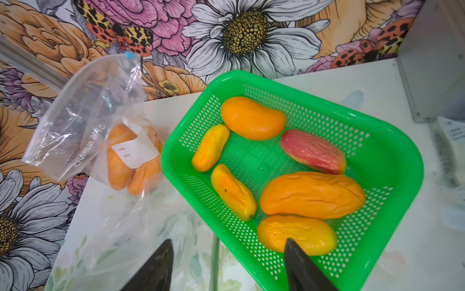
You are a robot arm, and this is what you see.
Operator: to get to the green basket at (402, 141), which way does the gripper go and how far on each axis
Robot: 22.3 centimetres right, 0.7 centimetres up and 13.2 centimetres forward.
